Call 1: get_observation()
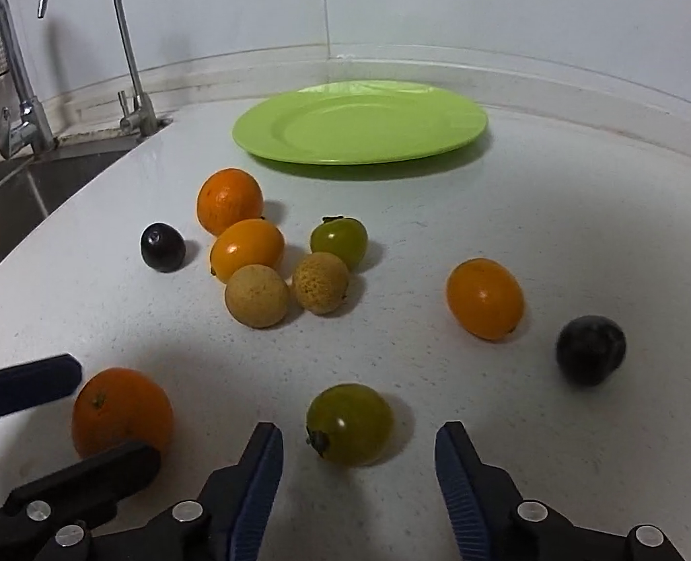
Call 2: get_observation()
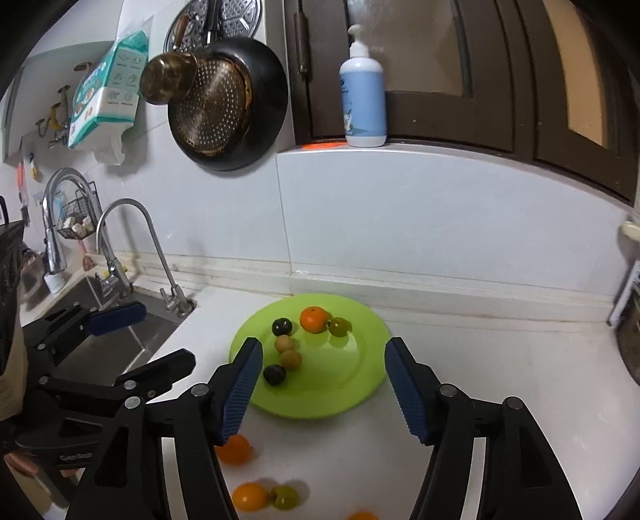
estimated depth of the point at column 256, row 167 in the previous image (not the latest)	12.5 inches
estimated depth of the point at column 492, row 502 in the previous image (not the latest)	2.9 inches
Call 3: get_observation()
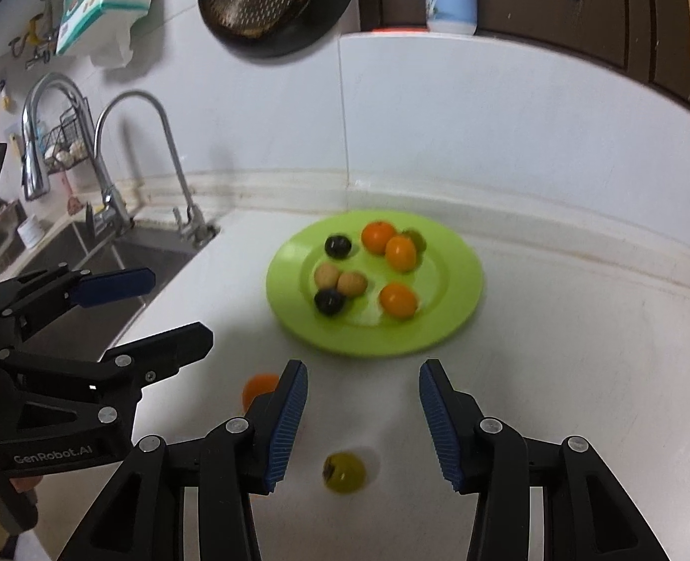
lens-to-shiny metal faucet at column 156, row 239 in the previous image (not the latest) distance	14.3 inches
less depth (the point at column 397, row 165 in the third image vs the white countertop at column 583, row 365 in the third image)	The white countertop at column 583, row 365 in the third image
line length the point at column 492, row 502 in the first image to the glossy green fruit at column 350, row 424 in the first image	2.2 inches
